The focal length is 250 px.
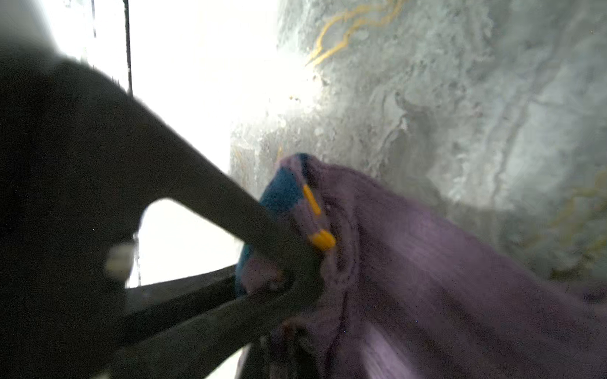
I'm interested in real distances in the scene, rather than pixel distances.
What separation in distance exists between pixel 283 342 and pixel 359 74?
8.8 cm

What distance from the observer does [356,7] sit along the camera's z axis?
8.7 cm

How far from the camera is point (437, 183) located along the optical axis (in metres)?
0.081

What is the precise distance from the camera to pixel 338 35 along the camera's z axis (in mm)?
90

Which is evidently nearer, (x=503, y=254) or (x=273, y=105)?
(x=503, y=254)

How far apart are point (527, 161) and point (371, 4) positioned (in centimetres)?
6.3

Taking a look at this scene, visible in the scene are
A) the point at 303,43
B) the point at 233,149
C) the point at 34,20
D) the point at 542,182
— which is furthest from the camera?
the point at 233,149

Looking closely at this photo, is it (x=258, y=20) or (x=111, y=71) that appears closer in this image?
(x=258, y=20)

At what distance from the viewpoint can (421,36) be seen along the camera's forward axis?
0.079 metres

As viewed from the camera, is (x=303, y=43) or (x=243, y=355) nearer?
(x=243, y=355)

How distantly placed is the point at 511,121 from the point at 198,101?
0.125 metres

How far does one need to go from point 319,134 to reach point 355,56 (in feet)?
0.090

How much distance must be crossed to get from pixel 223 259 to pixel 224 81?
0.276 feet

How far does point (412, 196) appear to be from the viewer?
0.084m

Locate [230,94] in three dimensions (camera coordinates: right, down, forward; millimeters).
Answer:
(-35, -42, 115)

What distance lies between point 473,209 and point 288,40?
0.279ft

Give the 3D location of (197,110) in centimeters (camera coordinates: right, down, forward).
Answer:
(-5.7, -3.9, 12.6)

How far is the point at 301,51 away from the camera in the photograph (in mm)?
97

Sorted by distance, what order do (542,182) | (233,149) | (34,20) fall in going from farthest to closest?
(233,149) > (542,182) > (34,20)

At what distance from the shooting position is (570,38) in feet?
0.217

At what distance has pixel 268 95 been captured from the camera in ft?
0.345

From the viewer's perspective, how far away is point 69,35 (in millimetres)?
179

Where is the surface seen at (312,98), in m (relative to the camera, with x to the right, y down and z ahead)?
(0.003, -0.033, 0.096)
